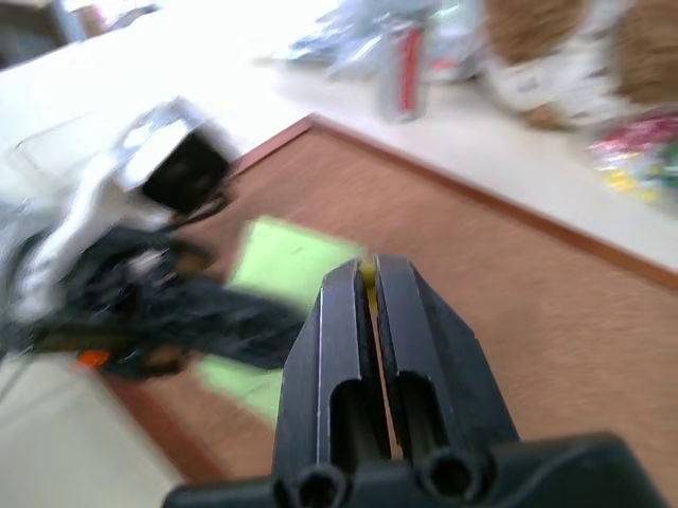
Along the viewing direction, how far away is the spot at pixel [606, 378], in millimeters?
I'd estimate 243 millimeters.
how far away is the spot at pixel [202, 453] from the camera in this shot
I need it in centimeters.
Maybe 21.8 centimeters.
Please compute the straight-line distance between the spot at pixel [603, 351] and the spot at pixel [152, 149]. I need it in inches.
10.8 inches
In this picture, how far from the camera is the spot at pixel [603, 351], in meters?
Approximately 0.253 meters.
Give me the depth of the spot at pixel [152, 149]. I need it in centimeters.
The spot at pixel [152, 149] sits about 17.0 centimeters away.
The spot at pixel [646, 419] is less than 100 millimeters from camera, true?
Nope.
